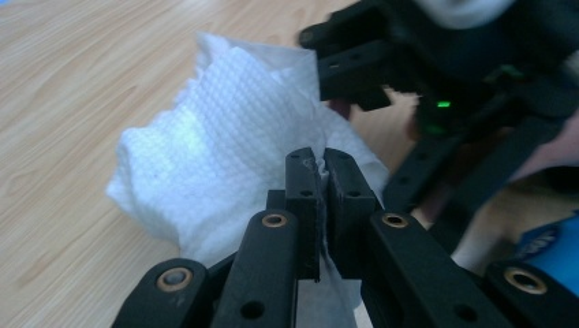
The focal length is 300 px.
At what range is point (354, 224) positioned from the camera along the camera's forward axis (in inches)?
3.03

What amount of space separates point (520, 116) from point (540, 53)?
20mm

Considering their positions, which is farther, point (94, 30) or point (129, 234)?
point (94, 30)

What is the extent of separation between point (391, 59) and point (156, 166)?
0.10 m

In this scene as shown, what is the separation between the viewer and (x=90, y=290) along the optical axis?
16.3 cm

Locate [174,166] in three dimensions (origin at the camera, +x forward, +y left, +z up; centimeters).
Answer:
(10.1, 4.0, -0.1)

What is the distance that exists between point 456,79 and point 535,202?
161mm

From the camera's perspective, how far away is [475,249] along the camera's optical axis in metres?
0.18

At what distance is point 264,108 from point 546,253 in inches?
5.46

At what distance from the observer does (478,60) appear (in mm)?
84

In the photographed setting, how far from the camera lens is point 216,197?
0.10 m

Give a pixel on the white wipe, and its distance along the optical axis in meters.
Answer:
(226,149), 0.104 meters

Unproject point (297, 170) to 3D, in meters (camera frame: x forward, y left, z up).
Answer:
(0.091, -0.002, -0.002)

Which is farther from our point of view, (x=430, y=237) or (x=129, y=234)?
(x=129, y=234)

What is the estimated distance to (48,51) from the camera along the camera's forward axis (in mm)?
258

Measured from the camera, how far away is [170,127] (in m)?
0.11

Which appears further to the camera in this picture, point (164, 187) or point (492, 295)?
point (164, 187)

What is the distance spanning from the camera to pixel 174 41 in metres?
0.27
